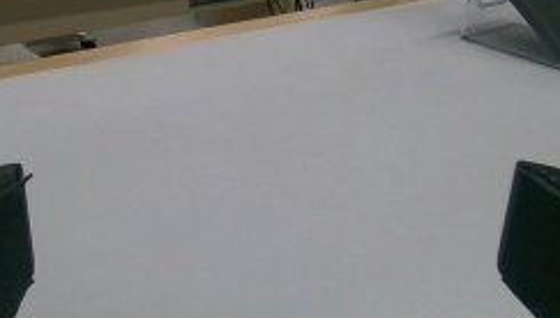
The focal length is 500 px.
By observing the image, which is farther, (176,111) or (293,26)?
(293,26)

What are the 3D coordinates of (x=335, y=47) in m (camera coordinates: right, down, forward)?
(0.052, -0.110, 0.503)

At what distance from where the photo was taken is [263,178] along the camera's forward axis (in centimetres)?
29.9

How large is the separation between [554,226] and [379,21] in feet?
1.707

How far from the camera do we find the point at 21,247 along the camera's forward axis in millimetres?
82

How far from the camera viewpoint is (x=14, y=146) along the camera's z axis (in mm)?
312

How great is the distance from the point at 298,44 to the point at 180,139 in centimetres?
21.6

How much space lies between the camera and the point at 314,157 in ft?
1.051

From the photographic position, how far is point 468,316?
220 millimetres

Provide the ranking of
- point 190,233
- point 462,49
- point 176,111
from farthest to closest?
point 462,49, point 176,111, point 190,233

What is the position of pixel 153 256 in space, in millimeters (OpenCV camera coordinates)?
(-61, 47, 235)

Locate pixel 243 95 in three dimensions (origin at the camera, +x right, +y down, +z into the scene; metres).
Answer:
(-0.030, -0.050, 0.396)

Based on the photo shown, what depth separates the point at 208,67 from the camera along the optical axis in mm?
444

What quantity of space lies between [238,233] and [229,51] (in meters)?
0.268

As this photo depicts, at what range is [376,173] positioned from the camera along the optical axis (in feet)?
1.013

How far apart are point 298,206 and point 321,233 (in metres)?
0.025

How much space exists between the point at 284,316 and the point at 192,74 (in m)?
0.269

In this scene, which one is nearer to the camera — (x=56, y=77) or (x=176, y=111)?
(x=176, y=111)

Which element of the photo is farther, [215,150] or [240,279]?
[215,150]

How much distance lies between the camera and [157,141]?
1.078 feet

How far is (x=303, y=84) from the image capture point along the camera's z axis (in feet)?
1.374

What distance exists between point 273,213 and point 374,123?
0.424ft

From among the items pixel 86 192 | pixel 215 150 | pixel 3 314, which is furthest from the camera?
pixel 215 150
